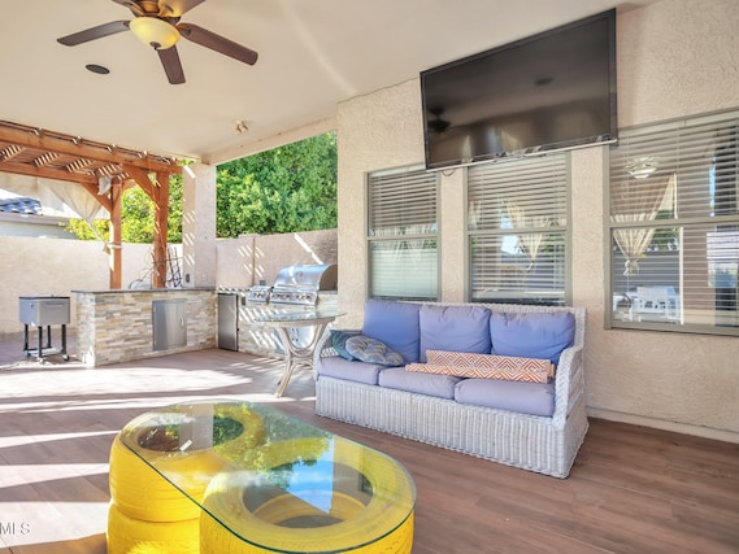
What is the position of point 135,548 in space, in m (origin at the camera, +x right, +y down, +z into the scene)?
(-0.88, 1.03, 1.55)

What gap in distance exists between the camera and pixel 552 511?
2.04 metres

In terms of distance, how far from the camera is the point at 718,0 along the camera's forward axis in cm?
291

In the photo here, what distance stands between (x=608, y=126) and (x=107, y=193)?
837 cm

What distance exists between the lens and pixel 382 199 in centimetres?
461

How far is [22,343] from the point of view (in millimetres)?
6773

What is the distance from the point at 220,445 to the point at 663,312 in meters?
3.15

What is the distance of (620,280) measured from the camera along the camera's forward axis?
10.8 ft

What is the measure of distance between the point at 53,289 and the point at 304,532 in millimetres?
8892

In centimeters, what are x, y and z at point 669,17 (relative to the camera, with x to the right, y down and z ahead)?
(212, -184, 306)

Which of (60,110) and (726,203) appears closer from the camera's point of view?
(726,203)

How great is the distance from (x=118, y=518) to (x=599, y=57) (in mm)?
4019

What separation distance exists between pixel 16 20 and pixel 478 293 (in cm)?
432

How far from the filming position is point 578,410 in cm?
280

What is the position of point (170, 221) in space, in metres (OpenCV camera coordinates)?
(-6.39, -1.79, 13.25)

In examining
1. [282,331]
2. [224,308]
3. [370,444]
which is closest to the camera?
[370,444]

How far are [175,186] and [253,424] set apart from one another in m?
13.0

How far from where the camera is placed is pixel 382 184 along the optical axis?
4603 millimetres

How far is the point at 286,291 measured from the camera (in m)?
5.38

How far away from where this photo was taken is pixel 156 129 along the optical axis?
5.48 m

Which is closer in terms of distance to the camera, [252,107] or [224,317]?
[252,107]

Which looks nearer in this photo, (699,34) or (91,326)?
(699,34)

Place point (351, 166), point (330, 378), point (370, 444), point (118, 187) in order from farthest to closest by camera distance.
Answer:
point (118, 187) > point (351, 166) > point (330, 378) > point (370, 444)
